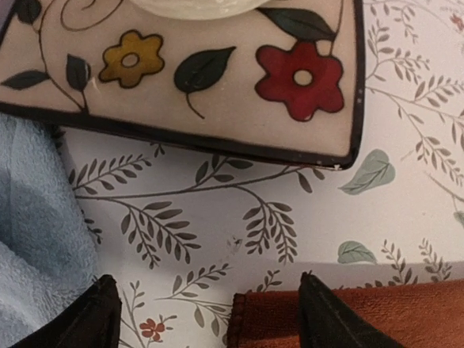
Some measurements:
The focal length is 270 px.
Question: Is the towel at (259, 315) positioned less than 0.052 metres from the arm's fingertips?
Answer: yes

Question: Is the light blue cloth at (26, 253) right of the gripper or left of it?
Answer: left

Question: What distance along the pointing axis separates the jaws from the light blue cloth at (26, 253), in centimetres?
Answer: 2.0

